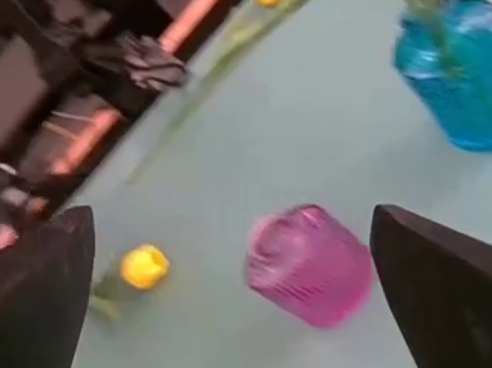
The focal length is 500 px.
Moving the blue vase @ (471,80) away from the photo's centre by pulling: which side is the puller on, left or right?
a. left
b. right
b. right
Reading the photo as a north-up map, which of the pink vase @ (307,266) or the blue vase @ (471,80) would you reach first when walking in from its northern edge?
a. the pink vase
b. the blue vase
b. the blue vase
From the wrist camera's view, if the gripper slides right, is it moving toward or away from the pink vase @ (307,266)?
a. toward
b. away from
a. toward
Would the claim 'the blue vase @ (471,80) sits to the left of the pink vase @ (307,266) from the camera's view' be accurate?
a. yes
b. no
b. no
